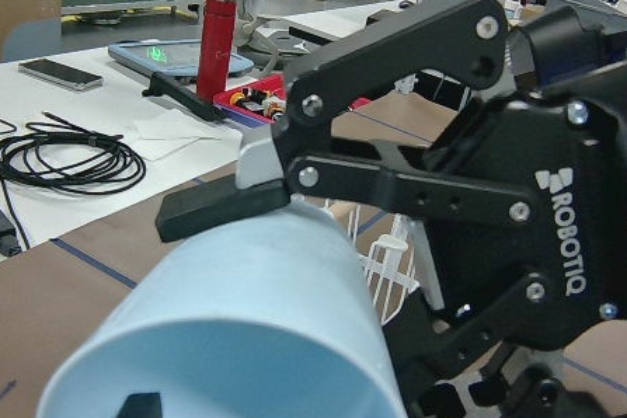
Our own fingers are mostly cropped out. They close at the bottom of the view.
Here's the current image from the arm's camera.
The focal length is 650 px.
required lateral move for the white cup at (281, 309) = left
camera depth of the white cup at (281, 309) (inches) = 5
